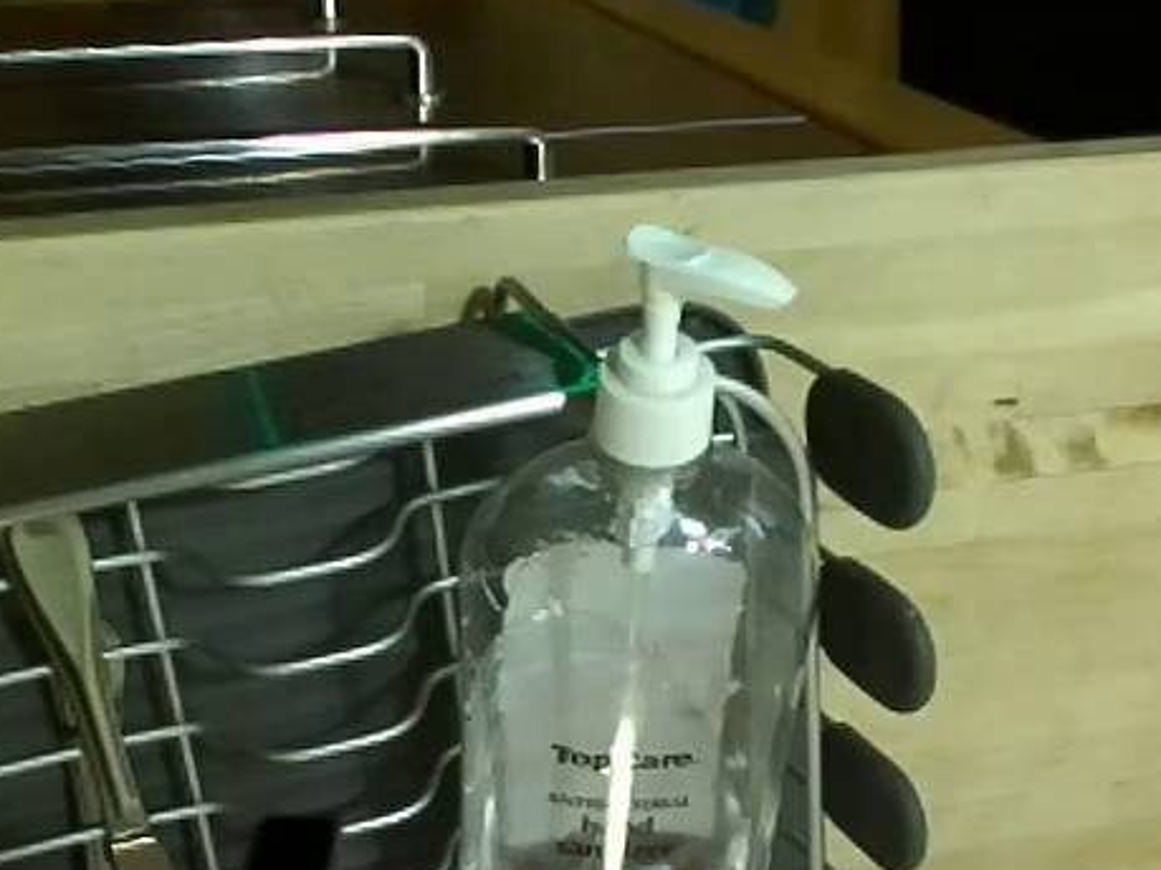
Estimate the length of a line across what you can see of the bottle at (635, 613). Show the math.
Real size ≈ 9.5 cm
Opposite edges: (461, 613), (808, 613)
Size in pixels = 808 - 461 = 347 px
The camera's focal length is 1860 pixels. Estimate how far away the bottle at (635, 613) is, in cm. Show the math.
Depth = focal length * real size / size in pixels = 1860 * 9.5 / 347 = 50.9 cm
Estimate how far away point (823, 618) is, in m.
0.556
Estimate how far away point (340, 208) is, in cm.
56.6
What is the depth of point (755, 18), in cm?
146.9
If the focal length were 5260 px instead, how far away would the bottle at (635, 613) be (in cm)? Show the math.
Depth = focal length * real size / size in pixels = 5260 * 9.5 / 347 = 144.0 cm
